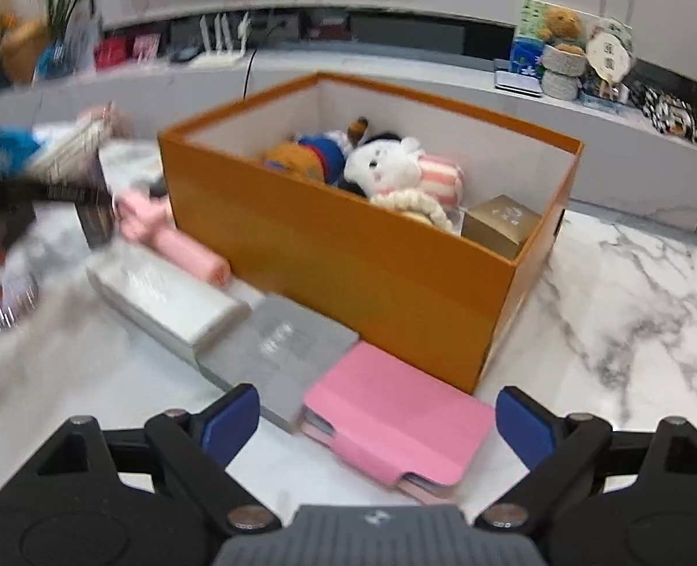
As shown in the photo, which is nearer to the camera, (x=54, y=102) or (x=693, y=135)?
(x=693, y=135)

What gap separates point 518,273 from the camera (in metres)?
0.205

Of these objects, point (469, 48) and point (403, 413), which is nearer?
point (403, 413)

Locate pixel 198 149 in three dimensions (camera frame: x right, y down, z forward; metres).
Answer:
(-0.111, -0.097, 0.295)

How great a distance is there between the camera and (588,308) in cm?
33.1

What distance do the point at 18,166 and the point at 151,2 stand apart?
4.945ft

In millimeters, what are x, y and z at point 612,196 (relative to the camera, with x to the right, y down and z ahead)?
(854, -288, 1207)

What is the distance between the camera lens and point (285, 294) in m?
0.320

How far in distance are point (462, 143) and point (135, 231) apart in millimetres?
311

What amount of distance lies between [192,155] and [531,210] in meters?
0.289

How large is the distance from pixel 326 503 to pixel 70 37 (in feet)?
7.647

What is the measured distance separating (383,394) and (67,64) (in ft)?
7.295

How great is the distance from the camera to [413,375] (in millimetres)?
264

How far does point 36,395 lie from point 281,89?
1.181 ft

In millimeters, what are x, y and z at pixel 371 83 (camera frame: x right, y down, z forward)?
(21, -207, 415)

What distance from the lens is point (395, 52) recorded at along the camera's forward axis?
1.409 metres

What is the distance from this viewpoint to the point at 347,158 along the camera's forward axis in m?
0.438

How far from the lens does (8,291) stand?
33.0cm

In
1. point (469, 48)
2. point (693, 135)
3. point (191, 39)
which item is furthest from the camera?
point (191, 39)

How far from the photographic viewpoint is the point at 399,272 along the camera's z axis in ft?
0.772

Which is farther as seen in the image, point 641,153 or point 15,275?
point 641,153

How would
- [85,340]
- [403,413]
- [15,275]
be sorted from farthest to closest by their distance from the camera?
[15,275] → [85,340] → [403,413]

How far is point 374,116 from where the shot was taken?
433mm
